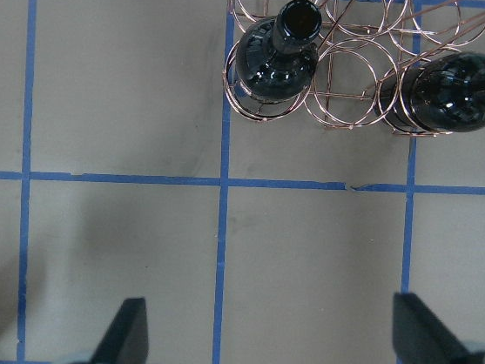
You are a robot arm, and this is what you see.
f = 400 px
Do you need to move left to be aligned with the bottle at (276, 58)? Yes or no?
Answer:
No
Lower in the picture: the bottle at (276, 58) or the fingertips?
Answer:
The fingertips
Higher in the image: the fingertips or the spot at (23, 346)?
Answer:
The fingertips
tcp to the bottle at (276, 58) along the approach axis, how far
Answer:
16.7 centimetres
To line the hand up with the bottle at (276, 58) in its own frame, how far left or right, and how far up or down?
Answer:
Right 1.8 centimetres, then up 11.9 centimetres
